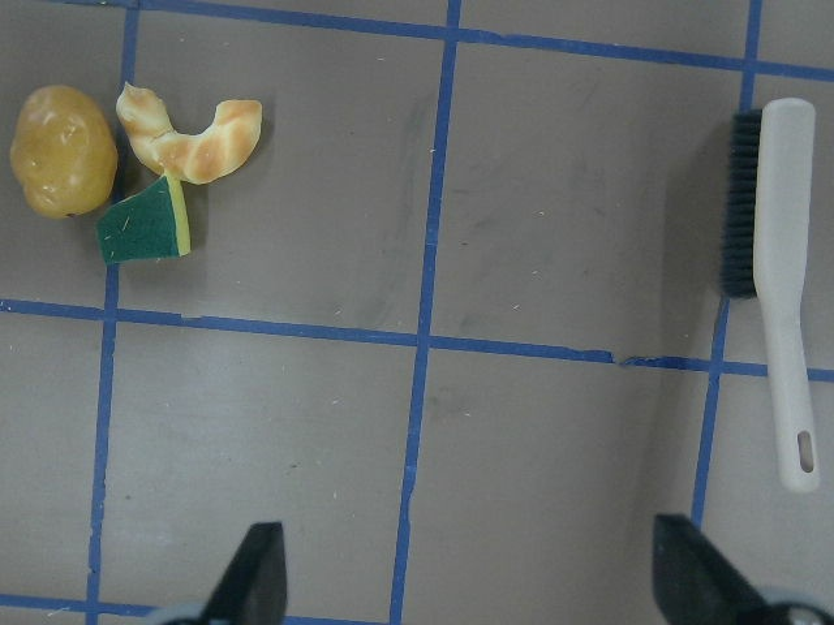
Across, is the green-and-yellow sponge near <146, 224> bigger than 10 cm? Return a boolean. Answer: False
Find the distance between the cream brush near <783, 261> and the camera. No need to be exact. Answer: About 43 cm.
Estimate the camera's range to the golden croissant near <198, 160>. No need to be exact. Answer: About 44 cm.
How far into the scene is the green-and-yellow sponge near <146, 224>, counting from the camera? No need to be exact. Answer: About 44 cm.
